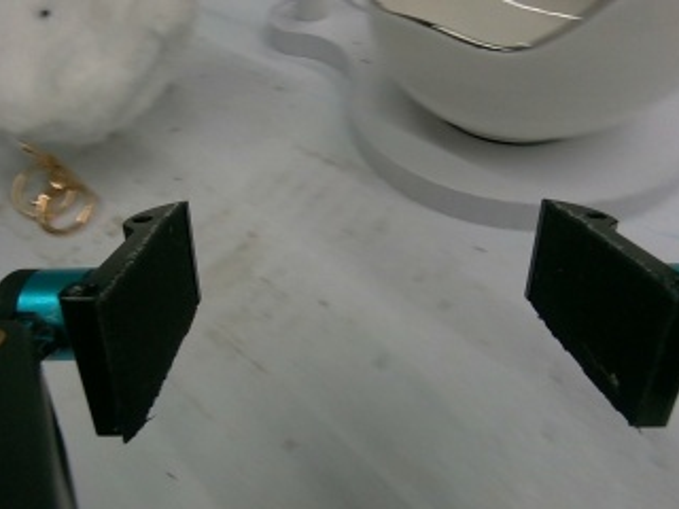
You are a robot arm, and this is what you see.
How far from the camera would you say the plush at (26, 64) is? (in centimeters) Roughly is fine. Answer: 18 cm
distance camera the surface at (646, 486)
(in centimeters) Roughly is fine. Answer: 13 cm
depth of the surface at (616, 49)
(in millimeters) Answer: 138 mm
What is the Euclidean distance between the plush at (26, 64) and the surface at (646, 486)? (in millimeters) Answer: 256 mm
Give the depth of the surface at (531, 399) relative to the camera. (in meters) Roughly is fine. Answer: 0.15 m
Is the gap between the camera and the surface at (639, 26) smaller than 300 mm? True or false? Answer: true
